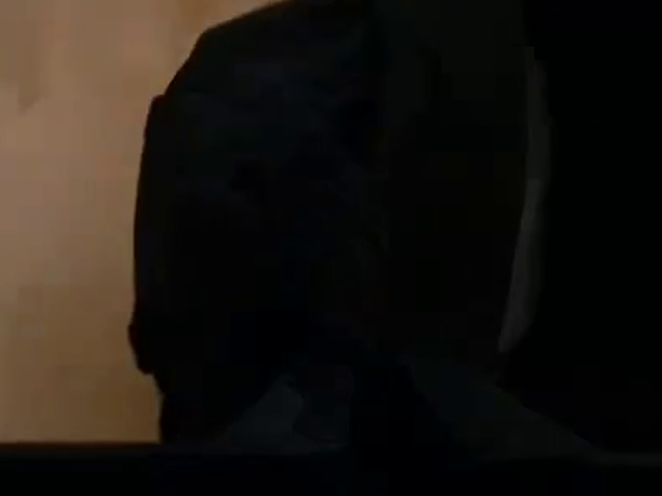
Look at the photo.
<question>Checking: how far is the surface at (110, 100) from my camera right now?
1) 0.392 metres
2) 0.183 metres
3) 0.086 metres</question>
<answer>1)</answer>
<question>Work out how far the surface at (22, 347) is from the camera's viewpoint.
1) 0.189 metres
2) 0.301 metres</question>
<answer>2)</answer>
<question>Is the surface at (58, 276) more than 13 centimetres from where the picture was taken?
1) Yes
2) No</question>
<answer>1)</answer>
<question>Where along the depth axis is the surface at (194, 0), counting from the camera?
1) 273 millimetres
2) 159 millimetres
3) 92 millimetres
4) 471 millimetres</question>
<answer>4)</answer>
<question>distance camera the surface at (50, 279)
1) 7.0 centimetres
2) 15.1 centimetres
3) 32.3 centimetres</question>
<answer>3)</answer>
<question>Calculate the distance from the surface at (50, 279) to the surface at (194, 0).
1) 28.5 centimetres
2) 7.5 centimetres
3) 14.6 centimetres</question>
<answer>1)</answer>
